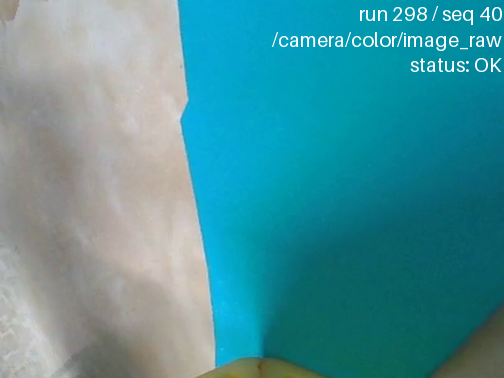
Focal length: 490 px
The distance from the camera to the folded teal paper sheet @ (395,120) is 5.8 cm.
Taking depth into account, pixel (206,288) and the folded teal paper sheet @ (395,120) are 5.8 cm apart.
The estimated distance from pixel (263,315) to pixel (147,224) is 3.9 cm.
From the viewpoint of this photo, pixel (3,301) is 27.9 cm away.
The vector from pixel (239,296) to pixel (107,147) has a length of 5.0 cm.
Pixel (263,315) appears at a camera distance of 8.7 cm.
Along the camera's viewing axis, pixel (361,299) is 6.9 cm out.
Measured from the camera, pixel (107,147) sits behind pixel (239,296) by 2.5 cm.
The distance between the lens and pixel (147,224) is 11.2 cm.
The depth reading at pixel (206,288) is 10.1 cm.
